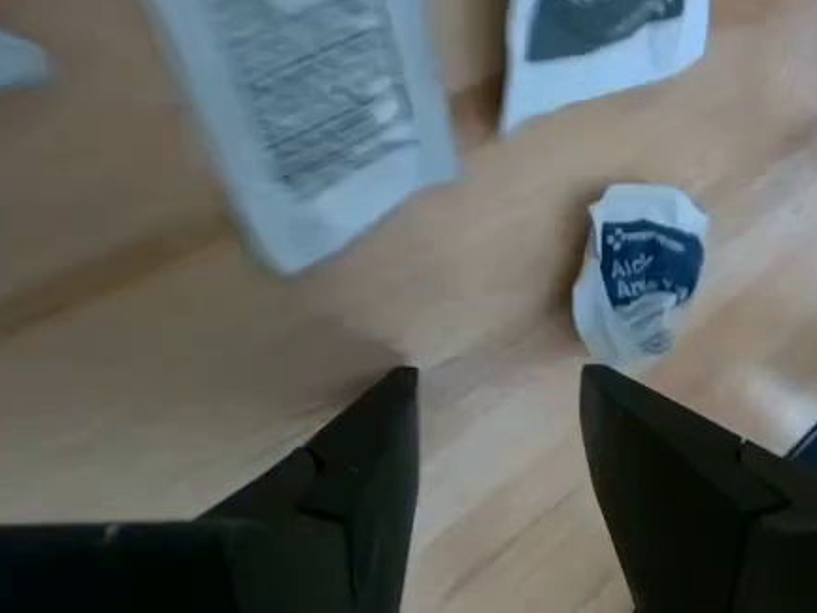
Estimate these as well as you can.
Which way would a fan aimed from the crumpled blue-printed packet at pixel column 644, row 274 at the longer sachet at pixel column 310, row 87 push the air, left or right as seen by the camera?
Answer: left
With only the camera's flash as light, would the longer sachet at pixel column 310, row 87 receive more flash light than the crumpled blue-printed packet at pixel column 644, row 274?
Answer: yes
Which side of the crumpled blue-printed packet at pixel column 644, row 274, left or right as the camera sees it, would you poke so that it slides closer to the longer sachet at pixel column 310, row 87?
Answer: right
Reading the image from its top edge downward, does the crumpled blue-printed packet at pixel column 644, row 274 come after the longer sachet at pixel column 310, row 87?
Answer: yes
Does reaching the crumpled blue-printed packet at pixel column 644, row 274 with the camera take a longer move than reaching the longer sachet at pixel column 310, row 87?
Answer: yes
